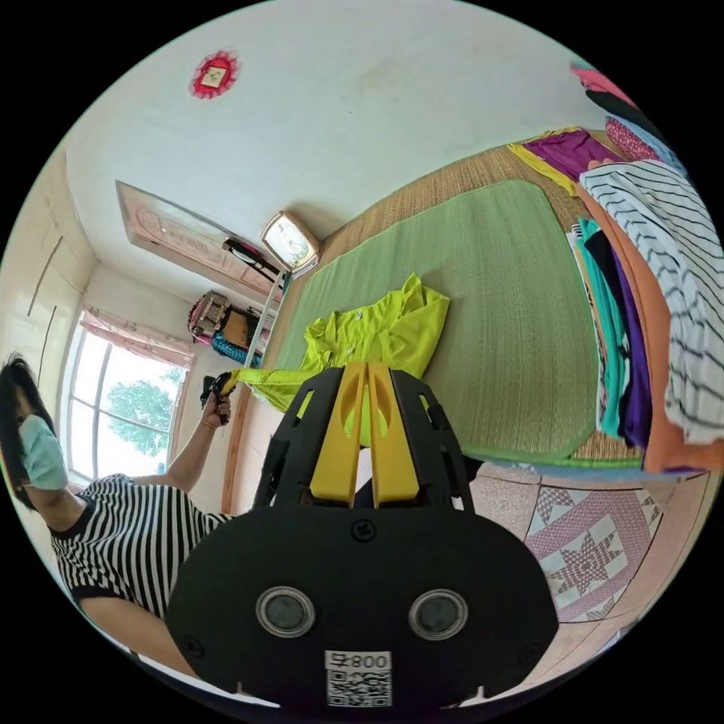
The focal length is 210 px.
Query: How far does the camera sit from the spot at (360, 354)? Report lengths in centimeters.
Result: Roughly 60 cm from the viewpoint.
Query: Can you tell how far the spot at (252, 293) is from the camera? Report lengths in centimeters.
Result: 216 cm from the camera.
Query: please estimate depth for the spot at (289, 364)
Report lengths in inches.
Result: I'd say 37 in.
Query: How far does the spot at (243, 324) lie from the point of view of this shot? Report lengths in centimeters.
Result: It's roughly 246 cm from the lens.
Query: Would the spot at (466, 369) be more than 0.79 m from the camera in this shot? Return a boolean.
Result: false
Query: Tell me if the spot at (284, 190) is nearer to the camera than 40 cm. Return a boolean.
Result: false
